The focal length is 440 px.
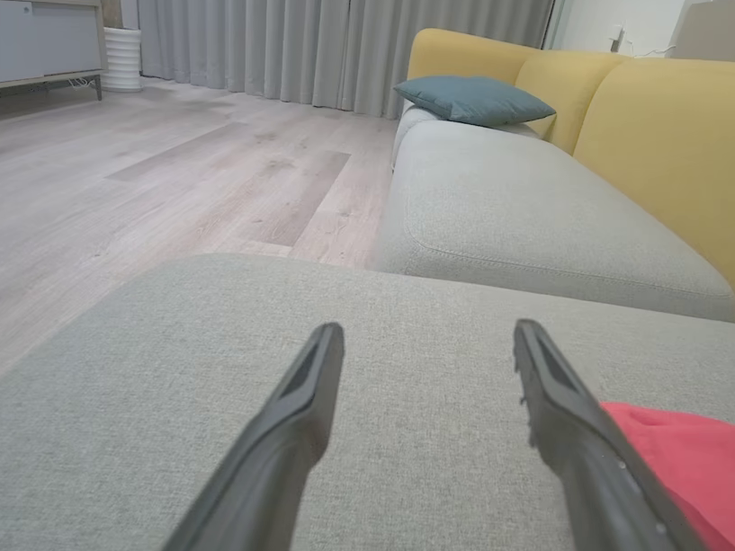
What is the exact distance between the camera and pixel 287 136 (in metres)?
2.584

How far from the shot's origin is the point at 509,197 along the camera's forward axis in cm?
75.7

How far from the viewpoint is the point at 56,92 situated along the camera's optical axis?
2.826 metres

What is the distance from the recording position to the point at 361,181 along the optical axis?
79.13 inches

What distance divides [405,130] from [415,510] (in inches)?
64.77

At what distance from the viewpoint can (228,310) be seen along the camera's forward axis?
14.34 inches

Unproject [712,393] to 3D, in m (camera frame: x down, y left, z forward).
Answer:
(0.090, -0.264, 0.299)

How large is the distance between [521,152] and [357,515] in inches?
45.41

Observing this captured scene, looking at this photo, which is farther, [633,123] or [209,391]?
[633,123]

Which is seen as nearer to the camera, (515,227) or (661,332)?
(661,332)

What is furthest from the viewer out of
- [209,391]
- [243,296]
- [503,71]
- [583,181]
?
[503,71]

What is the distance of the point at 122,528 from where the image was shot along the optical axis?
0.662 ft

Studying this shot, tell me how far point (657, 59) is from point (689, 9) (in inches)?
21.11

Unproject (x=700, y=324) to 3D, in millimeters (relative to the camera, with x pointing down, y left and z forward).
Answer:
(51, -356, 425)

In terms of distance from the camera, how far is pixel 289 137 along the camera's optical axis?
255.0cm

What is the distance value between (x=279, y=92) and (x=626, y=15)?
8.488 feet

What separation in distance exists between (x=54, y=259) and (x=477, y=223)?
1.012m

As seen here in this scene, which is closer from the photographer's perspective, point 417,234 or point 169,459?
point 169,459

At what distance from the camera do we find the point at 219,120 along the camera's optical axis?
106.47 inches

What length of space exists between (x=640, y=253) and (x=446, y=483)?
58.1 cm

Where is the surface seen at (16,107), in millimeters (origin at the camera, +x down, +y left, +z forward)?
(-831, 1727, 2371)

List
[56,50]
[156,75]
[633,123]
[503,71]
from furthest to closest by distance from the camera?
1. [156,75]
2. [503,71]
3. [56,50]
4. [633,123]

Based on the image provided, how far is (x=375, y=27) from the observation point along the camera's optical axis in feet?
11.200
